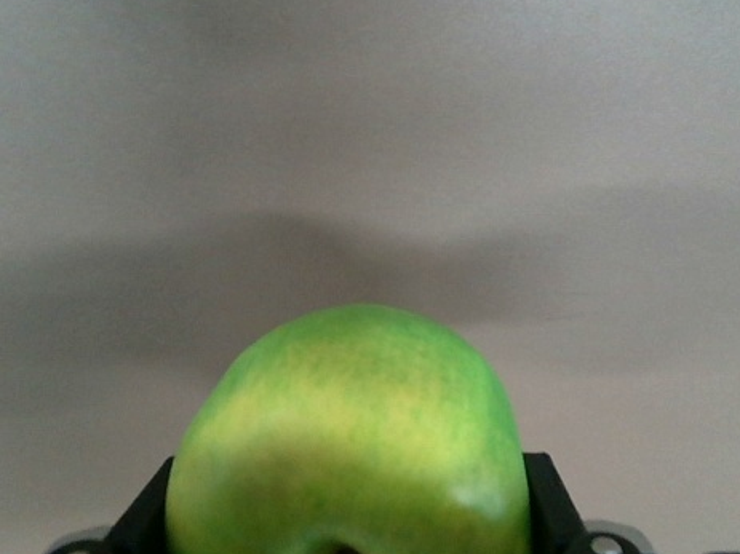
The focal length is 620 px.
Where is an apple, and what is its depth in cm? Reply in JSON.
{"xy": [349, 490], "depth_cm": 10.7}
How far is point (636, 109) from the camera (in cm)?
20.7
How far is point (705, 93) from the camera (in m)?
0.20
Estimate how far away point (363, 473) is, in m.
0.11
